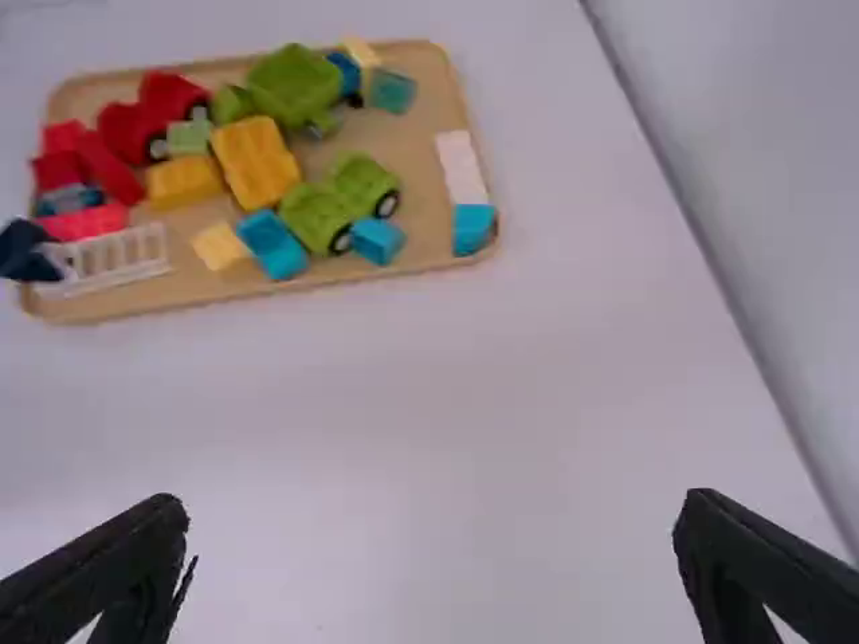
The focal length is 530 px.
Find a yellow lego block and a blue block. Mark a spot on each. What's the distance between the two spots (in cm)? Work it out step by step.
Yellow lego block: at (261, 171), depth ≈ 43.3 cm
Blue block: at (377, 240), depth ≈ 40.0 cm
Offset across the image ≈ 11.8 cm
Depth offset = 43.3 − 40.0 = 3.3 cm
Distance = √(offset across the image² + depth offset²) = √(11.8² + 3.3²) = 12.3 cm
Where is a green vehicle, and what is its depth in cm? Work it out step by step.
Location: (320, 211)
Opposite edges: (298, 237), (385, 169)
Size in pixels = √((385 − 298)² + (237 − 169)²) = 110 px
Real size ≈ 9.3 cm
Distance from the camera = focal length × real size / size in pixels = 530 × 9.3 / 110 = 44.8 cm
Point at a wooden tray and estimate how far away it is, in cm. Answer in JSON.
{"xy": [400, 141], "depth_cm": 48.2}
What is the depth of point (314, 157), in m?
0.471
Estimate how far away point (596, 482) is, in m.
0.358
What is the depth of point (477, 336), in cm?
40.4
